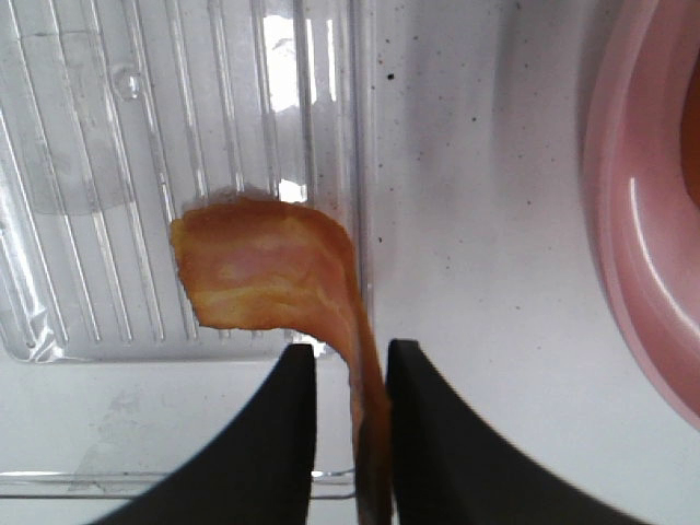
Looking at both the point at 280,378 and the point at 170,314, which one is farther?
the point at 170,314

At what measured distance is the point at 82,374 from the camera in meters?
0.192

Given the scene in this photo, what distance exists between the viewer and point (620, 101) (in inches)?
5.06

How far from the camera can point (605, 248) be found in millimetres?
141

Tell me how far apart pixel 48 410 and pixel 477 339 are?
156mm

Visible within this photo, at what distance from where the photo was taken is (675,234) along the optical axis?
0.516 feet

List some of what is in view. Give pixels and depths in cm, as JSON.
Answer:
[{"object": "tray", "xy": [88, 164], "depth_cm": 16.1}, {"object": "bacon", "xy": [273, 279], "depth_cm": 16.8}]

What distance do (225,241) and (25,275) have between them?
0.227 feet

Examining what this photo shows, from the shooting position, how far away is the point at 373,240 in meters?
0.169

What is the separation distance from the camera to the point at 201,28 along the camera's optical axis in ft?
0.475

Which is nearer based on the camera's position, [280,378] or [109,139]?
[280,378]

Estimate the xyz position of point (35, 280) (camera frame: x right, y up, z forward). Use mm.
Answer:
(-101, -14, 177)

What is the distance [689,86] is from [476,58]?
0.055 m

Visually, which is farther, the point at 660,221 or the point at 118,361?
the point at 118,361

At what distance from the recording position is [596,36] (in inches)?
5.66

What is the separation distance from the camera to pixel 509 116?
0.153 metres

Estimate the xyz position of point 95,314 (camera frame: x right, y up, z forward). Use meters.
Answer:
(-0.084, -0.025, 0.181)

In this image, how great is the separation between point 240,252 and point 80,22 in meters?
0.075
